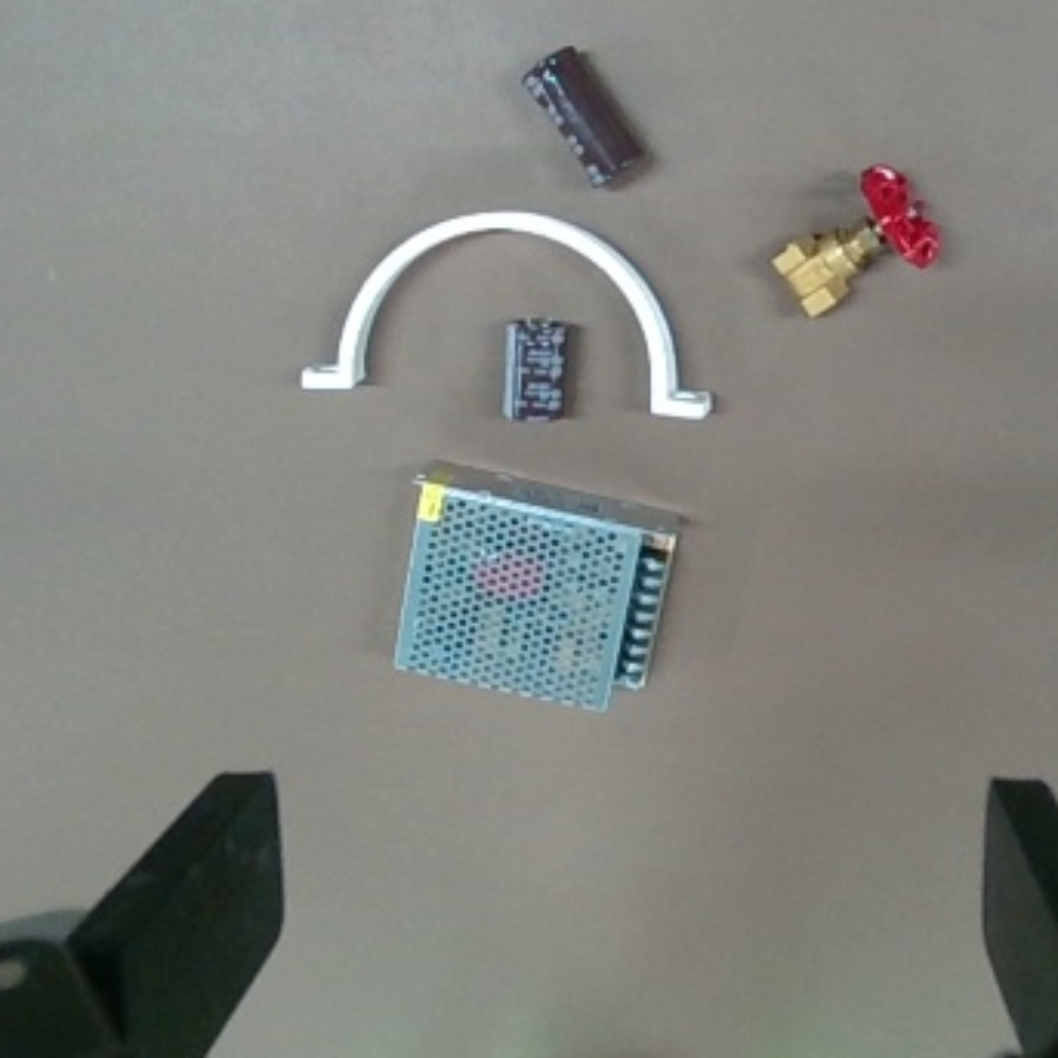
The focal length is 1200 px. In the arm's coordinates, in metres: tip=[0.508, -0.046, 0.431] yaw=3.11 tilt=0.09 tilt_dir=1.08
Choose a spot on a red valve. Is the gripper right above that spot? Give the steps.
Red valve: at (914, 239)
Spot straight below the gripper: (720, 373)
Gap right in the picture ~ 0.089 m
Gap up in the picture ~ 0.067 m
Picture right, in the arm's axes = (cos(yaw), sin(yaw)) = (cos(3.11), sin(3.11)) = (-1.000, 0.032)
Picture up, in the arm's axes = (-sin(yaw), cos(yaw)) = (-0.032, -1.000)
Move = gap right * picture right + gap up * picture up = 0.089 * (-1.000, 0.032) + 0.067 * (-0.032, -1.000) = (-0.091, -0.064) m
Goal = tip + move = (0.508, -0.046) + (-0.091, -0.064) = (0.417, -0.110) m
Length of the move = sqrt((-0.091)**2 + (-0.064)**2) = 0.111 m
Lined up (within 0.02 m)? 0.111 >= 0.02, so no
